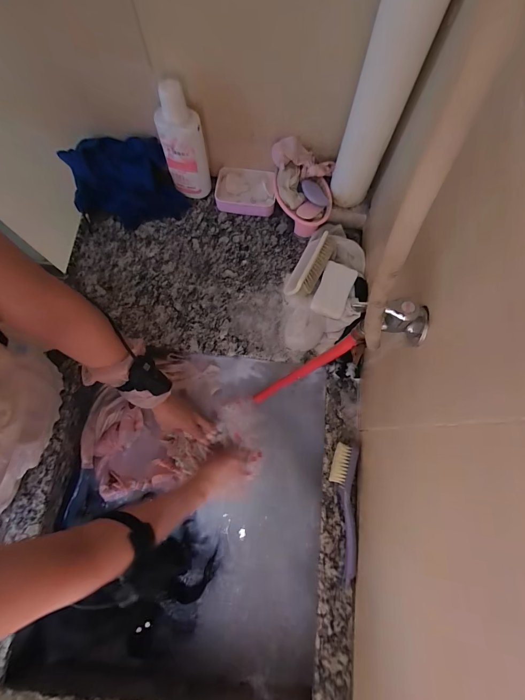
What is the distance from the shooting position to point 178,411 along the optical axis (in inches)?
25.50

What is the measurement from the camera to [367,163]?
600 millimetres

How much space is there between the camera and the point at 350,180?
626 mm

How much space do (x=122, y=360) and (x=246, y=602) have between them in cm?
51.4

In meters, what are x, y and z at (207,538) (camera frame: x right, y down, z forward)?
(-0.108, 0.372, 0.628)

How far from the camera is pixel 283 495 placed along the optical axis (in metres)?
0.665

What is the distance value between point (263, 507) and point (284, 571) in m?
0.119

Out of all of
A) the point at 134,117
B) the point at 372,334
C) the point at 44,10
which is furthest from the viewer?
the point at 134,117

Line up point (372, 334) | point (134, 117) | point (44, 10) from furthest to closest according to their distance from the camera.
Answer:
point (134, 117)
point (44, 10)
point (372, 334)

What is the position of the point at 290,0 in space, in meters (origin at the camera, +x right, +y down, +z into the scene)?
(0.041, -0.504, 0.461)

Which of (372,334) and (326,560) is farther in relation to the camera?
(326,560)

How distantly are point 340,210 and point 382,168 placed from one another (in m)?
0.105

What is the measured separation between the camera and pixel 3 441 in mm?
334

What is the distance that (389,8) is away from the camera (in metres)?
0.405

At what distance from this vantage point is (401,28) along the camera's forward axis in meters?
0.425

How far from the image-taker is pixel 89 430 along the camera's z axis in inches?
26.29

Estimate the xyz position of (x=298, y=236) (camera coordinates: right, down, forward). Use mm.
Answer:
(76, -241, 676)

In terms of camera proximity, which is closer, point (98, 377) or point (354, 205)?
point (98, 377)

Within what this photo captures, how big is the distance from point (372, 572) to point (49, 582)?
0.592 metres

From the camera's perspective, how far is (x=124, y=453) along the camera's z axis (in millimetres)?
668

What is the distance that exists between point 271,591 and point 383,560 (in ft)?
0.791

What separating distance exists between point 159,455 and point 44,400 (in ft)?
0.859

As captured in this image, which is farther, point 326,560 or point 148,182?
point 148,182
